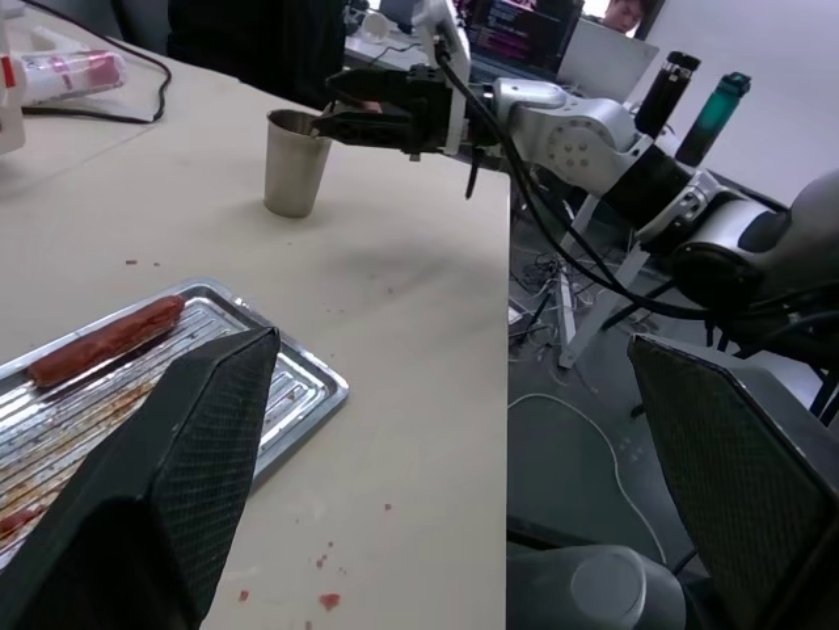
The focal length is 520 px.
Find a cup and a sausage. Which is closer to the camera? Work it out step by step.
Cup: pixel (295, 160), depth ≈ 44.9 cm
Sausage: pixel (118, 337), depth ≈ 29.2 cm
Comparison: 29.2 < 44.9
Closer to the camera: sausage
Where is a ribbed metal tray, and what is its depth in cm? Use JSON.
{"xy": [50, 427], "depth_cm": 24.8}
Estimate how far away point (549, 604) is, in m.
0.45
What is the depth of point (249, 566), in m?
0.23
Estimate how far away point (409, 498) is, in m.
0.28
